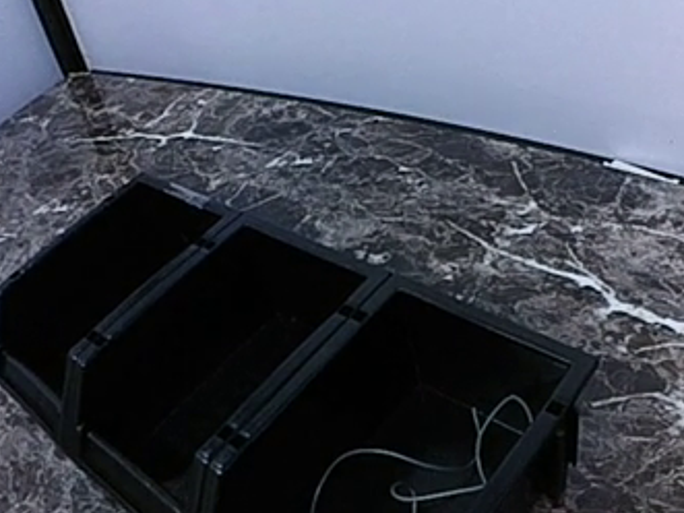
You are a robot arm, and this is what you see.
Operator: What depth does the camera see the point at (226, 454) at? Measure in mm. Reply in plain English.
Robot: From where the picture was taken, the point at (226, 454) is about 307 millimeters away.
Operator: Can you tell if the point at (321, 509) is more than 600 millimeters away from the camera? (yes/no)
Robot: No.
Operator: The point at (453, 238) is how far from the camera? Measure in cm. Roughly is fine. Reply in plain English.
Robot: The z-distance from the camera to the point at (453, 238) is 51 centimeters.
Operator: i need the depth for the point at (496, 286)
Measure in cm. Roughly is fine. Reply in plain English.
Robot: Looking through the camera, the point at (496, 286) is about 46 centimeters away.
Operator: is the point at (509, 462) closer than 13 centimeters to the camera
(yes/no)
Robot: No.
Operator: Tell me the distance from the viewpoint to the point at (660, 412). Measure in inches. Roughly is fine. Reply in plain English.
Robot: Seen from the camera, the point at (660, 412) lies at a depth of 14 inches.
